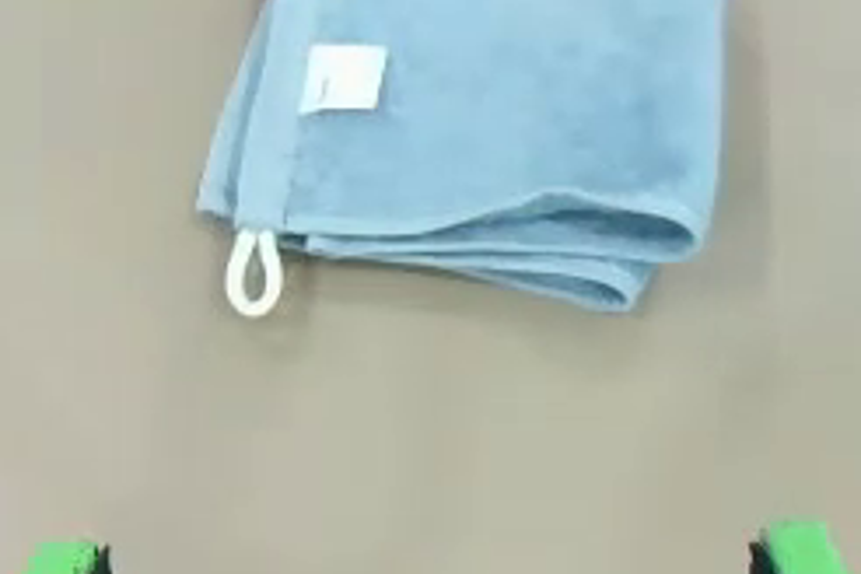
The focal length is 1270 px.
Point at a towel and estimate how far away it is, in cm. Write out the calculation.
Pixel: (477, 92)
Edge pixels: (225, 102), (718, 119)
Apparent size = √((718 − 225)² + (119 − 102)²) = 493 px
Real size ≈ 19.7 cm
Depth = focal length × real size / apparent size = 1270 × 19.7 / 493 = 50.7 cm
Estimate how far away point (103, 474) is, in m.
0.439
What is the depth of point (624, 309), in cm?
47.8
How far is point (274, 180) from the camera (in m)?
0.485
